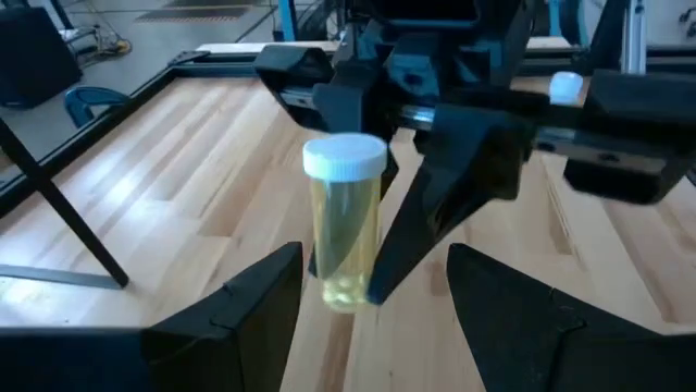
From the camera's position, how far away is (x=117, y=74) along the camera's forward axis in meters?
3.065

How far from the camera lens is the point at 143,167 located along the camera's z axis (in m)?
0.447

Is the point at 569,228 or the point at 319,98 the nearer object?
the point at 319,98

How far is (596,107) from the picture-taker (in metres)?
0.129

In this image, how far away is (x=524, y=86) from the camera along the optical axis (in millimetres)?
535

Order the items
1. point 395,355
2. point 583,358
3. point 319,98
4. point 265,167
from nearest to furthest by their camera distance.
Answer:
point 583,358 → point 319,98 → point 395,355 → point 265,167

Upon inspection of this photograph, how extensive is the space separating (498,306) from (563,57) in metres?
0.633

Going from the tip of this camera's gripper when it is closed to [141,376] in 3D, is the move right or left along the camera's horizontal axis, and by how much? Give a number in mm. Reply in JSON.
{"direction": "left", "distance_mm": 31}

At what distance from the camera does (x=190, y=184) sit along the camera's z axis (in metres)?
0.412

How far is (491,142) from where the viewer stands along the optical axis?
139 mm

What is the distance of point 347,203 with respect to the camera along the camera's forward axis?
12.5 cm

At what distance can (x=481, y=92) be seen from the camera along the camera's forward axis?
0.147 metres

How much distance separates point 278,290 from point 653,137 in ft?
0.440

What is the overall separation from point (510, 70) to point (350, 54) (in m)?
0.490

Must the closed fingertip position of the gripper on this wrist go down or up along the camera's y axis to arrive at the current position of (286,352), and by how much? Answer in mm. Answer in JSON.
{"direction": "down", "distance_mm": 19}

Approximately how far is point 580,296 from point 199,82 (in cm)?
65.5

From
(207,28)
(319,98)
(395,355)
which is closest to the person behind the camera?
(319,98)

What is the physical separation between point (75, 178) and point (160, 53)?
11.536 ft

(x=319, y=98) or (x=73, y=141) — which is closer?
(x=319, y=98)

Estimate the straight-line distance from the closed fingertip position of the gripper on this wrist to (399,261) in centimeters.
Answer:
2.7

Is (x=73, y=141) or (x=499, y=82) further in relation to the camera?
(x=73, y=141)

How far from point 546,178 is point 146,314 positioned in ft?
1.327

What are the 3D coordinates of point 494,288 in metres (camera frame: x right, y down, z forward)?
(0.033, 0.020, 0.080)

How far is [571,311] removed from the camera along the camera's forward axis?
6.5 centimetres

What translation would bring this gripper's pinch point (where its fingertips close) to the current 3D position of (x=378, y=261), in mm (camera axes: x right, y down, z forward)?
(1, 6, 29)

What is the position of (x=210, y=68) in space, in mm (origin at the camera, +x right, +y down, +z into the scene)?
(-259, -243, 650)

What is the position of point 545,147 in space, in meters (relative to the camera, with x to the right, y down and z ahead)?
(0.080, -0.021, 0.144)
